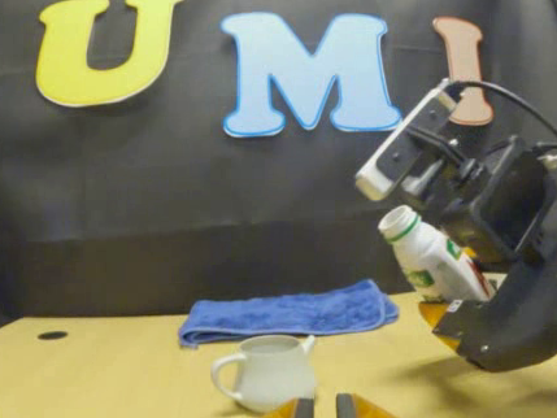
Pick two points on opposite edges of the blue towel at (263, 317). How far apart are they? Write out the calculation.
Actual span ≈ 35.4 cm
Endpoints: (179, 328), (391, 302)
Span in pixels = sqrt((391 - 179)^2 + (328 - 302)^2) = 214 px
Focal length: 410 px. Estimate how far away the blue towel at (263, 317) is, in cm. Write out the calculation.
Distance from the camera = focal length * actual span / span in pixels = 410 * 35.4 / 214 = 67.8 cm
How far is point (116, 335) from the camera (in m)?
0.647
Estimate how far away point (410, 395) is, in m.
0.370
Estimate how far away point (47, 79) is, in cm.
71.7
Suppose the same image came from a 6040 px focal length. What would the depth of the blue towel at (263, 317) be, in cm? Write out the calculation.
Distance from the camera = focal length * actual span / span in pixels = 6040 * 35.4 / 214 = 999.1 cm
